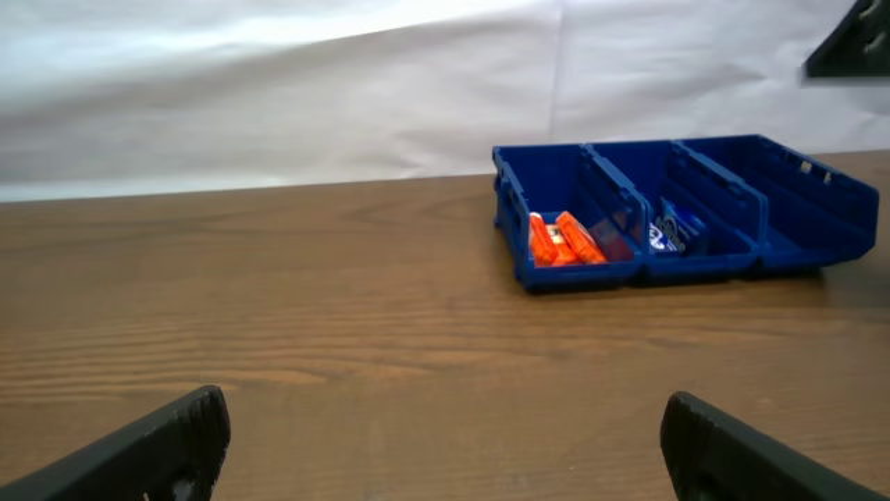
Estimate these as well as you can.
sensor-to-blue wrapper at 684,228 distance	412 mm
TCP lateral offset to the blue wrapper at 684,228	209 mm to the right
